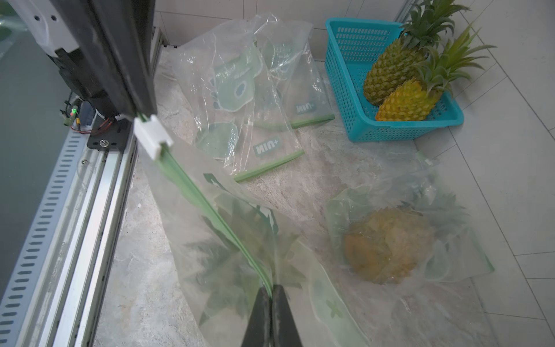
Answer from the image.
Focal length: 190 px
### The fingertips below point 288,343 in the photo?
no

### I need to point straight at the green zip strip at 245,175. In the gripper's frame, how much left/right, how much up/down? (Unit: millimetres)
left by 56 mm, then down by 93 mm

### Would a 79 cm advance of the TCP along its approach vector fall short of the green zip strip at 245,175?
no

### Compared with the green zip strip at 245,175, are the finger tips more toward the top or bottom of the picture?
bottom

